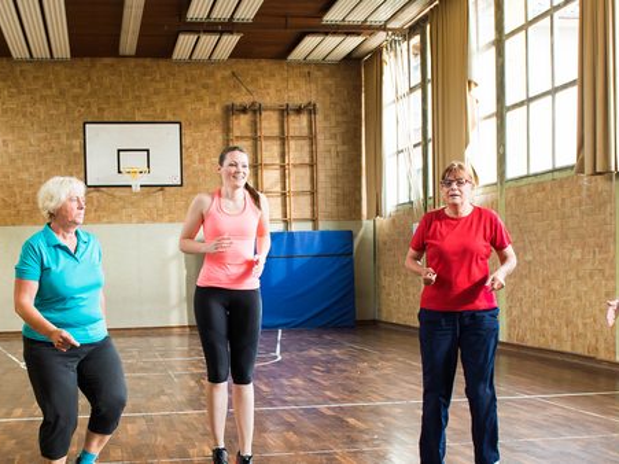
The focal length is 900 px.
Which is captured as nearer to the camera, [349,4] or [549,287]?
[549,287]

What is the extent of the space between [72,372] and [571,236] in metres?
7.46

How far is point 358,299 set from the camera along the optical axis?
17872 mm

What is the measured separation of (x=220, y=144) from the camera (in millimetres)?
17479

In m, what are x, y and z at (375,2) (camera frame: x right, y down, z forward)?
(0.99, -3.47, 13.67)

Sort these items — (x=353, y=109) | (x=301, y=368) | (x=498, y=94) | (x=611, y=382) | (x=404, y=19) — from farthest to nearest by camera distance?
(x=353, y=109)
(x=404, y=19)
(x=498, y=94)
(x=301, y=368)
(x=611, y=382)

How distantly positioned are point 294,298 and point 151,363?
613cm

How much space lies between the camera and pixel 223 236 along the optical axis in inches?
184

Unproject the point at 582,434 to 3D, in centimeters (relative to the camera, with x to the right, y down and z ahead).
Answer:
(172, 128, 574)

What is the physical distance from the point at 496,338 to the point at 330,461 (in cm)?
130

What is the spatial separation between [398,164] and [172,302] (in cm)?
514

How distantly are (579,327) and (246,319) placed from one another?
6.33 metres

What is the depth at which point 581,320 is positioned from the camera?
9.96m

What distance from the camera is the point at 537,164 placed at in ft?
36.7

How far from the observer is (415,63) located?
15.4 m

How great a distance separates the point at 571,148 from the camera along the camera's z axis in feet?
34.2

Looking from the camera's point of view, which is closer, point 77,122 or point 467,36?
point 467,36

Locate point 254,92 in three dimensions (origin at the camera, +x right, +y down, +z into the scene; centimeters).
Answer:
(-108, -272, 1762)

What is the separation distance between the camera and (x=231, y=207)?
477 cm

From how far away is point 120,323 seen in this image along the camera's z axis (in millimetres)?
17278

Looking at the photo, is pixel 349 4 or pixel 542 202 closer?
pixel 542 202

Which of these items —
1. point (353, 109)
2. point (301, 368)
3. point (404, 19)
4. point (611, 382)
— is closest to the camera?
point (611, 382)

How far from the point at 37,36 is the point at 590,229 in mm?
9882
